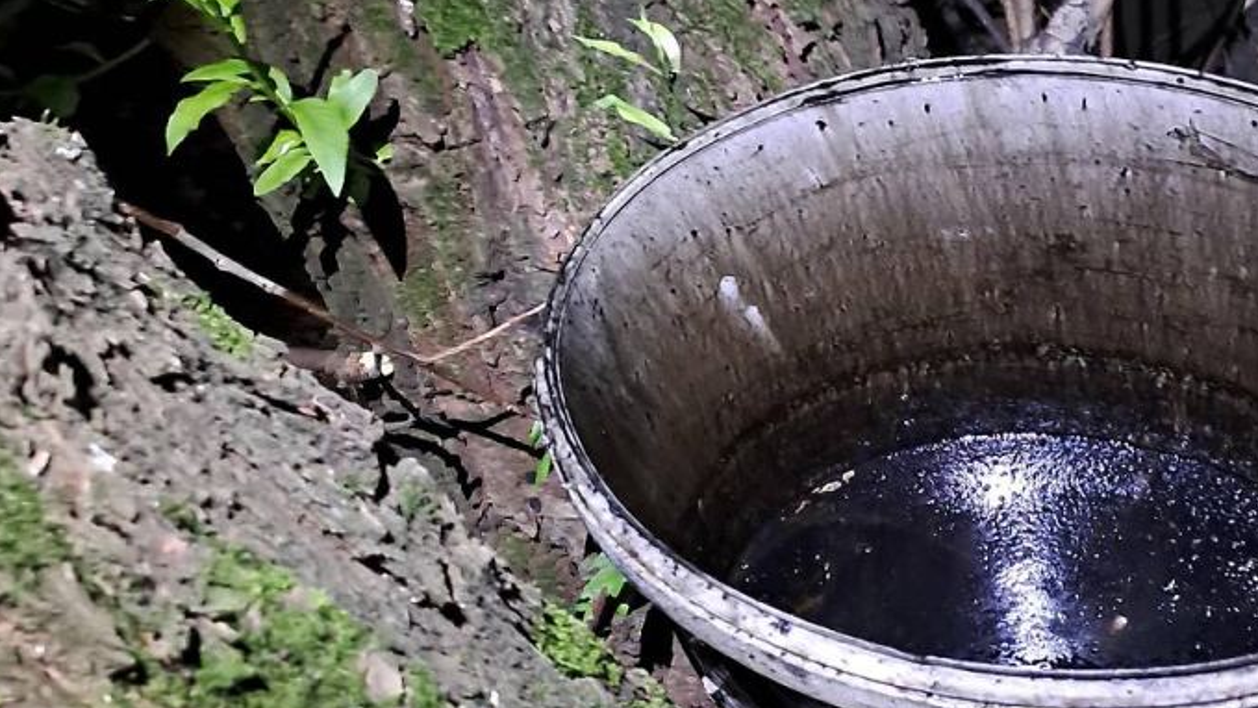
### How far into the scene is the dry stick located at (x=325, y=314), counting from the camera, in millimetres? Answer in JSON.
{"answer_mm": 626}

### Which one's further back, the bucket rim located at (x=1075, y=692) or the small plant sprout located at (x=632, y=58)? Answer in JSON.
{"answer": "small plant sprout"}

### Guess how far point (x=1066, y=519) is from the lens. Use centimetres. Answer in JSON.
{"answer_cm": 72.1}

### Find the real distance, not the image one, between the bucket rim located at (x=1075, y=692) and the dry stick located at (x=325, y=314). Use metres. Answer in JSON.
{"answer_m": 0.308}

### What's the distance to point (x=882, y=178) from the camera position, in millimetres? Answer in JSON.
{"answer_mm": 656}

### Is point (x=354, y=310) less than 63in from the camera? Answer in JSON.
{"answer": true}

